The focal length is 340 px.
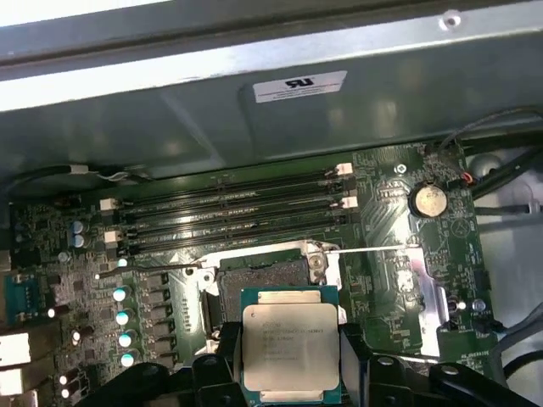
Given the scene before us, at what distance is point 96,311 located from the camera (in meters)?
0.218

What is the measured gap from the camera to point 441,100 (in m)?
0.147

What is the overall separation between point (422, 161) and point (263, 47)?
178 millimetres

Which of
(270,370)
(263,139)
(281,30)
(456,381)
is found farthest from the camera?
(263,139)

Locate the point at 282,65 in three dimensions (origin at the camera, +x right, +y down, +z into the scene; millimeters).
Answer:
(3, -31, 74)

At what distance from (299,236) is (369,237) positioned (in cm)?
4.5

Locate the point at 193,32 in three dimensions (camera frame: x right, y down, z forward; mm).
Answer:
(-17, -38, 74)

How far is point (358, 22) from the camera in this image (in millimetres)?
74

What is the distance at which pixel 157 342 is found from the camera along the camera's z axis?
21.1cm

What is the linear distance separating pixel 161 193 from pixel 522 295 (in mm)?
253

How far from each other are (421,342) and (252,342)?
0.124m

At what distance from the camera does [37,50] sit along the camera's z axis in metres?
0.073

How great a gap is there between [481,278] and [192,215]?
18.8 cm

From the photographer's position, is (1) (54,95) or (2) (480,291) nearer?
(1) (54,95)

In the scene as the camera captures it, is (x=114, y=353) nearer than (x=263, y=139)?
No

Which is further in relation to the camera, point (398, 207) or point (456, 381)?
point (398, 207)

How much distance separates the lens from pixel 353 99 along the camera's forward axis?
132mm

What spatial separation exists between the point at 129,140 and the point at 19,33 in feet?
0.244

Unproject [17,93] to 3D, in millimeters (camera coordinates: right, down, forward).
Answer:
(-56, -25, 74)

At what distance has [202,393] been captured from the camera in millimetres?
91

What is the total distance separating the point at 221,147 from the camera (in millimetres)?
174

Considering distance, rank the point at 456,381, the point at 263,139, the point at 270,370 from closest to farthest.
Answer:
the point at 456,381, the point at 270,370, the point at 263,139

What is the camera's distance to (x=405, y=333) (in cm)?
21.4
